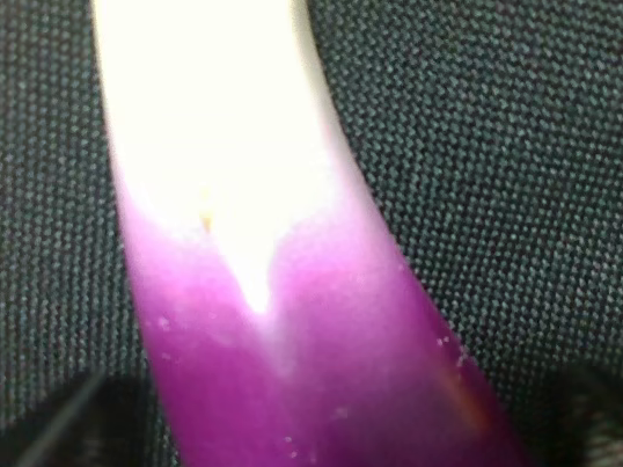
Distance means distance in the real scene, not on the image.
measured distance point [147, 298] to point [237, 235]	0.017 metres.
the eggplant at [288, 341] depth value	0.089 metres.
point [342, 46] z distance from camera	0.118 metres.
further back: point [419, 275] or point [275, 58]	Point [419, 275].
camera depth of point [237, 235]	0.088 metres.
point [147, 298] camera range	0.095 metres.
